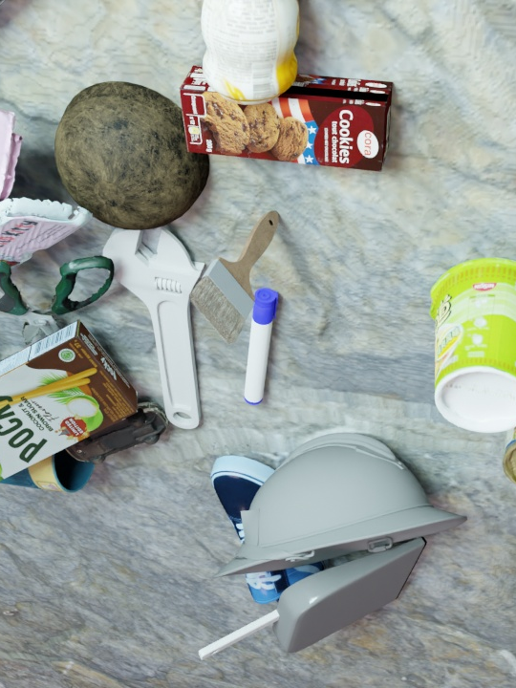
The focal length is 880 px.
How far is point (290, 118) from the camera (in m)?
0.60
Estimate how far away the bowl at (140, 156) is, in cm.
66.7
